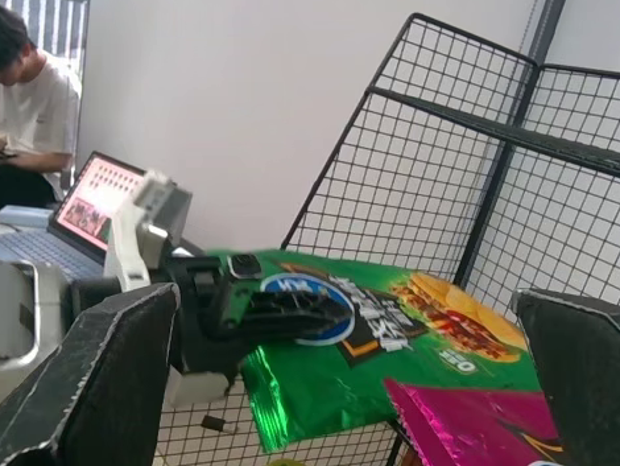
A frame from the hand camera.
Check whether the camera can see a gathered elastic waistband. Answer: No.
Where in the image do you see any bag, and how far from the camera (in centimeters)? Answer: column 379, row 338, 25.9 cm
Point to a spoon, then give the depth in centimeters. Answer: No spoon in this image.
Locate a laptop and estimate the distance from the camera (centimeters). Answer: column 95, row 198, 110.5 cm
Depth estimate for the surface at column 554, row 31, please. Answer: 74.3 cm.
